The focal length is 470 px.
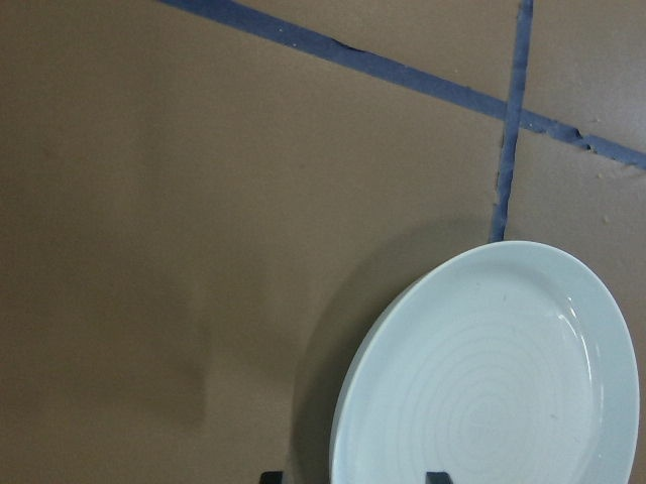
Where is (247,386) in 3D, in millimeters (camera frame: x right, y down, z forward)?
(-30, 57, 188)

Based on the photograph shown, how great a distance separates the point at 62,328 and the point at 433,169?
167 mm

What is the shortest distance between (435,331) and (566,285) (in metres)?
0.083

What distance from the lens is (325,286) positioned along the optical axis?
0.201 metres

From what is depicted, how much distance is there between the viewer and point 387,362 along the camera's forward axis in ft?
0.679

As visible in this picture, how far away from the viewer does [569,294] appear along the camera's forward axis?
251mm

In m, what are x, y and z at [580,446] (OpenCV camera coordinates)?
(0.145, 0.114, 0.263)

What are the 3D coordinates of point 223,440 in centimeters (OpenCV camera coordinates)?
(-3.9, 7.7, 18.4)

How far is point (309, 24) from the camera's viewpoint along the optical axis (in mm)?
194

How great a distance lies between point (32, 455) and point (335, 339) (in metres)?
0.117

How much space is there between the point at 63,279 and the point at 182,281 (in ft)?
0.130

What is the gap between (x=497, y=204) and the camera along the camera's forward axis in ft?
0.780

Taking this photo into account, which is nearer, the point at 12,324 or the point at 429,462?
the point at 12,324

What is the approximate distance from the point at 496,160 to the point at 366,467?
15.9 cm

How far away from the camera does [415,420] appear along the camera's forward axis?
21.7 cm

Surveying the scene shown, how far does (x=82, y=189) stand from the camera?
0.162 metres

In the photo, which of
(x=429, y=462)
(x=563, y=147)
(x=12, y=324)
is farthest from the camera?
(x=563, y=147)

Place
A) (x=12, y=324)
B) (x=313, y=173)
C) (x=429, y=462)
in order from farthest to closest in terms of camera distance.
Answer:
(x=429, y=462) > (x=313, y=173) > (x=12, y=324)

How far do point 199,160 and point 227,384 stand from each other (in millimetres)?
88

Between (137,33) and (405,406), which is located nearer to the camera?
(137,33)

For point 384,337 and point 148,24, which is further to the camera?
point 384,337

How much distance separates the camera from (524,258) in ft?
0.754

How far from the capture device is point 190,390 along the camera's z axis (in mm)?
179
